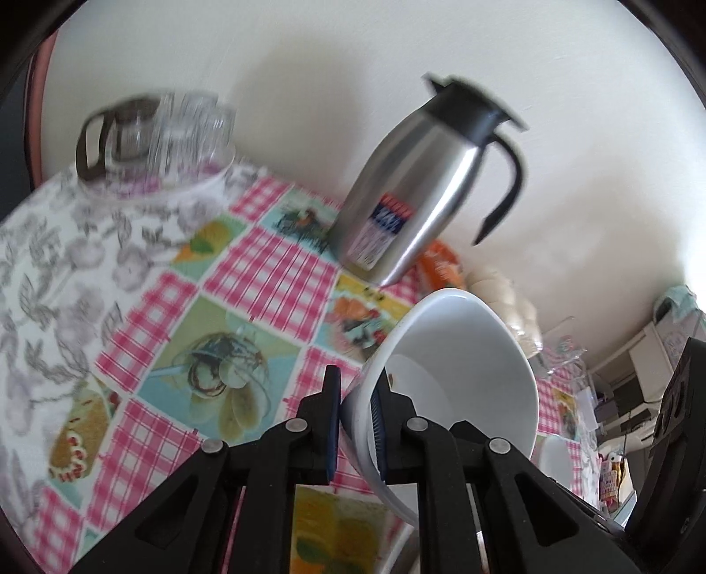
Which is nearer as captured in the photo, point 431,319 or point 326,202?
point 431,319

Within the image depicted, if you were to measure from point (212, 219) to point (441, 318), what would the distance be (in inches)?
11.59

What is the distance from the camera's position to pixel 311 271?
320 millimetres

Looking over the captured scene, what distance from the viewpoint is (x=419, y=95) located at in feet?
1.00

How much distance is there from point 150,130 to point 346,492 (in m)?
0.48

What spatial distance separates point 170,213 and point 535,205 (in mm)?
567

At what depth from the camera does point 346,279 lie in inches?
13.35

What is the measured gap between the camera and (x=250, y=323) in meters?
0.24

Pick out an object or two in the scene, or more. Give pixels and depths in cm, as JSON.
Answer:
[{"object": "large white bowl", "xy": [463, 366], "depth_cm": 15.7}, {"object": "steel thermos jug", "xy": [410, 198], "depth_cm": 26.5}]

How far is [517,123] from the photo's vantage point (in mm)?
206

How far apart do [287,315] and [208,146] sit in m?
0.28

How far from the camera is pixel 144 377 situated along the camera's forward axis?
0.551 ft

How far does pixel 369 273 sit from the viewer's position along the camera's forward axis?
0.34 m

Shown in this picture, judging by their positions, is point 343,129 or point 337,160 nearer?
point 343,129

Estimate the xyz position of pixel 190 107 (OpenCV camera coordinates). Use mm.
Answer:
(-241, -293, 270)

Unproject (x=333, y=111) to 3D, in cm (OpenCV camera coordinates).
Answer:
(-2.9, -30.2, 34.9)

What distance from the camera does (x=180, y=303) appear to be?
8.64 inches

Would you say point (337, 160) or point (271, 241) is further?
point (337, 160)
